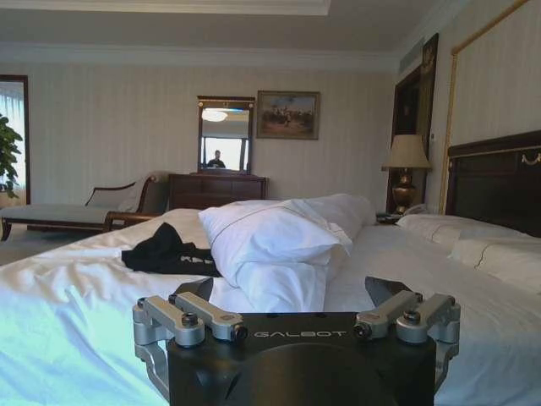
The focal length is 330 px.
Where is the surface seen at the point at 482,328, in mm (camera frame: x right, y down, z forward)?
(505, 292, 789)

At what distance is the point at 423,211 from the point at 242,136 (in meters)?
2.44

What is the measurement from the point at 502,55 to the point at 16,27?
4.80m

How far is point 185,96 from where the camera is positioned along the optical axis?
168.35 inches

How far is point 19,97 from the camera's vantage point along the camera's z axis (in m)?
4.42

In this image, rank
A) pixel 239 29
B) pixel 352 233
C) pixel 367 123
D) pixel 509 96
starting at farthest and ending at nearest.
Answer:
pixel 367 123
pixel 239 29
pixel 509 96
pixel 352 233

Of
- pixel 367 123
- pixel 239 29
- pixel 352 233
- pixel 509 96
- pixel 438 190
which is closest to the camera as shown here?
pixel 352 233

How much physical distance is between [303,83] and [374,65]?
2.969 ft

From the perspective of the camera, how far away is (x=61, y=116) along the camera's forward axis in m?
4.38

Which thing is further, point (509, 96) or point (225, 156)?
point (225, 156)

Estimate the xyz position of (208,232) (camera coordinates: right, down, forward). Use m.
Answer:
(-0.206, 0.083, 1.090)

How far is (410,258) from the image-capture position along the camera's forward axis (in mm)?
1460

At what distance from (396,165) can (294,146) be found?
64.88 inches

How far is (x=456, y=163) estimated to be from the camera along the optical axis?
2438mm

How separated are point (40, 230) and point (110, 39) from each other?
265.1 centimetres

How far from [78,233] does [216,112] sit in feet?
7.98

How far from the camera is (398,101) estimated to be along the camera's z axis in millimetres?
3996

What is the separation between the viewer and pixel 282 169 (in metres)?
4.30

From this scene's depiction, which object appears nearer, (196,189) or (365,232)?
(365,232)

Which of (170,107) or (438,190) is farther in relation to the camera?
(170,107)

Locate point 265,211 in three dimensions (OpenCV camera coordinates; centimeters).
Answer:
(-1.7, 1.4, 92.1)

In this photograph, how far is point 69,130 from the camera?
4.39 metres

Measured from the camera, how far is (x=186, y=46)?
4.11 m
